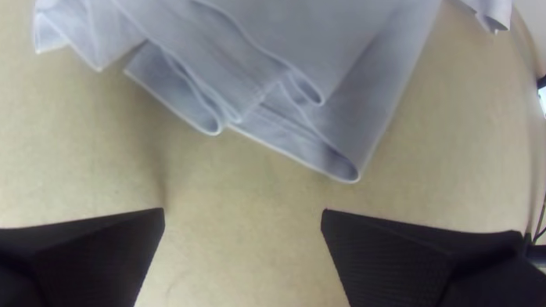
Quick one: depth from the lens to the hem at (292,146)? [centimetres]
13.9 centimetres
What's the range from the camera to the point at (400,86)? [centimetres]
17.2 centimetres
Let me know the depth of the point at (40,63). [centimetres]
10.7 centimetres
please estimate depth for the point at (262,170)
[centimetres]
13.3 centimetres
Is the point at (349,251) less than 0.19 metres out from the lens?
yes
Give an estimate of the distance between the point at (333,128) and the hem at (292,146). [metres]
0.026 metres
